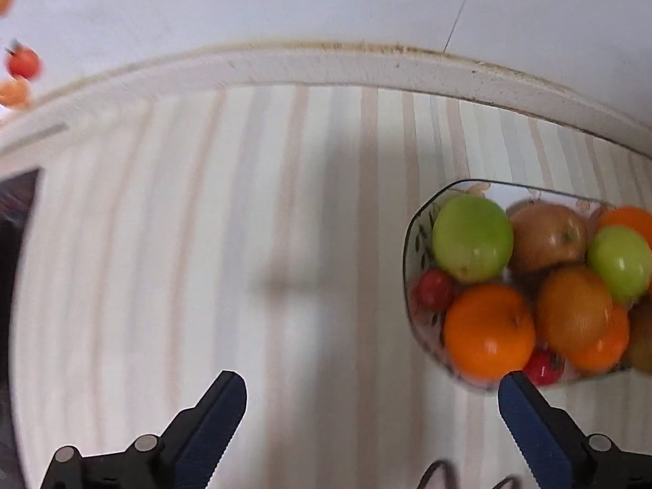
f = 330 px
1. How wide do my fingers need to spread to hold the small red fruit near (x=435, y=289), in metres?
0.025 metres
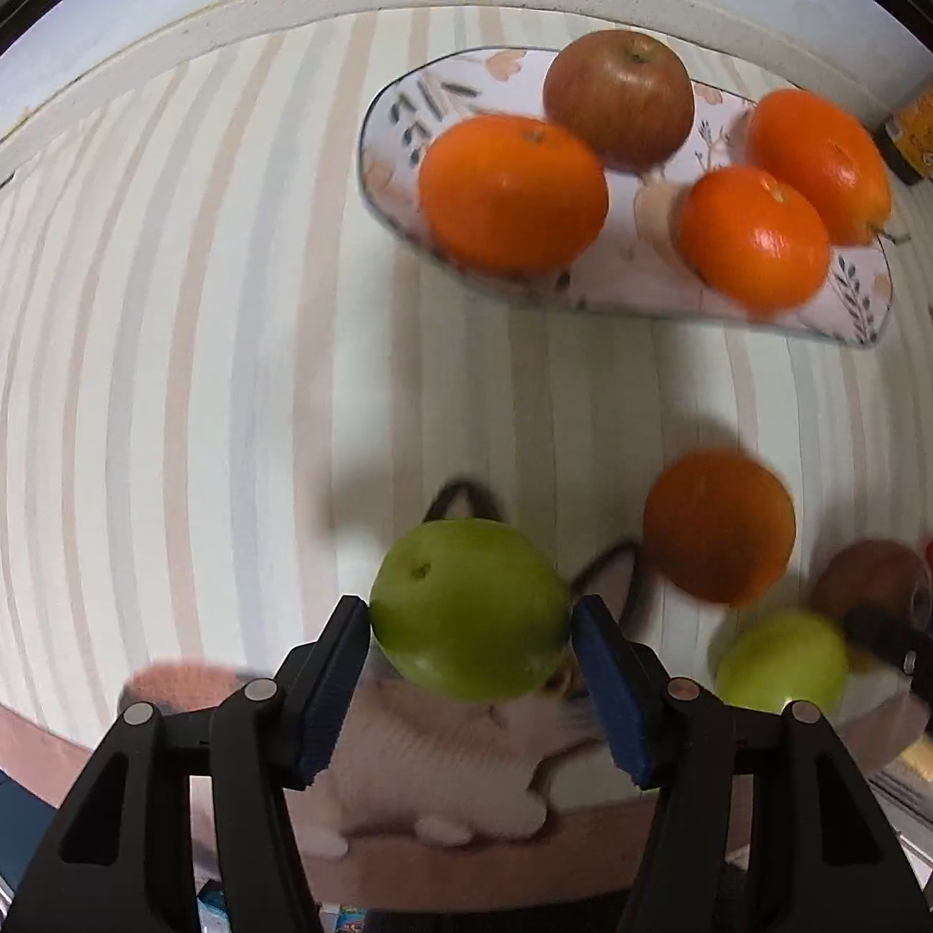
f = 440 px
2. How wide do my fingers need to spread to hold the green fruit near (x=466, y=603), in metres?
0.052 metres
